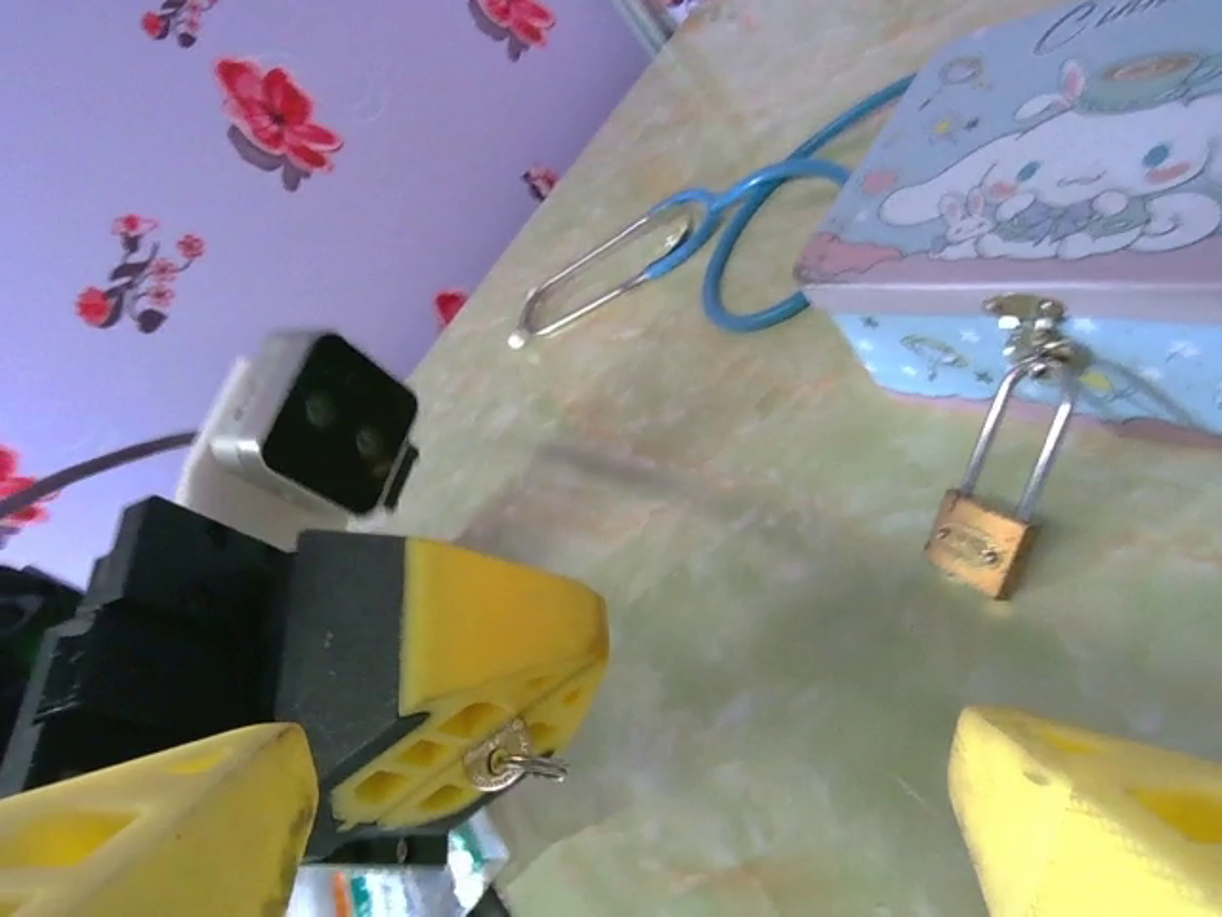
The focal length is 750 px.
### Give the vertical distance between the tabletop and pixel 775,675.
About 0.0 centimetres.

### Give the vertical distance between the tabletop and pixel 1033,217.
About 7.4 centimetres.

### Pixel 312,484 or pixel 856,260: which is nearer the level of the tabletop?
Pixel 856,260.

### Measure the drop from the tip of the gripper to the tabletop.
About 15.8 centimetres.

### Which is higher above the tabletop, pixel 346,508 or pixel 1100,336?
Pixel 346,508.

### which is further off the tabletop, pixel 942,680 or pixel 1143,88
Pixel 1143,88.

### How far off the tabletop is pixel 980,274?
About 7.4 centimetres.

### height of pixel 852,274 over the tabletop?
About 7.4 centimetres.

